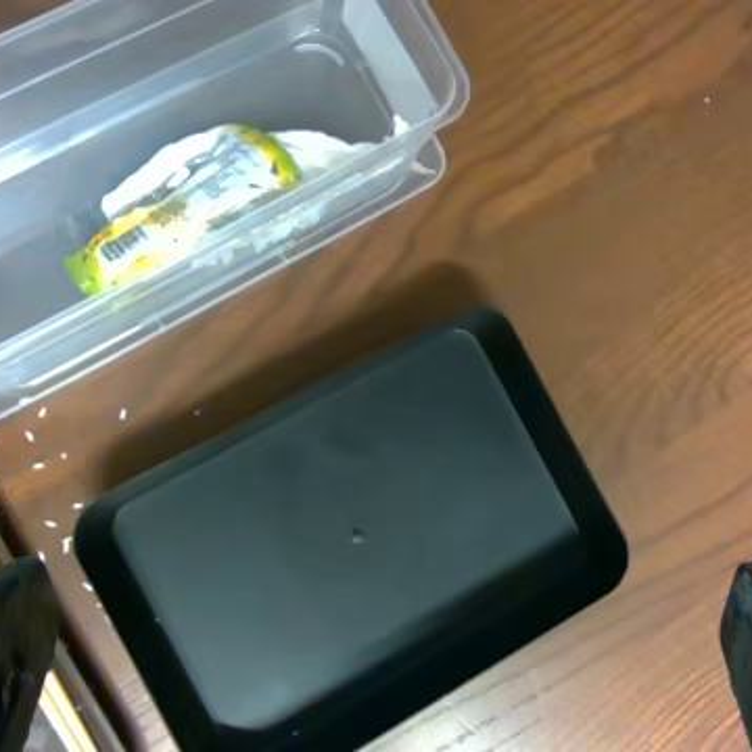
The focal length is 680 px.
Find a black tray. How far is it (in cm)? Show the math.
Position in the image: (341, 554)
Endpoints: (140, 668), (569, 439)
Size in the image = √((569 - 140)² + (668 - 439)²) = 486 px
Actual size ≈ 27.8 cm
Depth = focal length × actual size / size in the image = 680 × 27.8 / 486 = 38.9 cm
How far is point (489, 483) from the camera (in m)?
0.420
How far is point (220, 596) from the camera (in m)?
0.396
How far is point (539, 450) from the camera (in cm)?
42.4
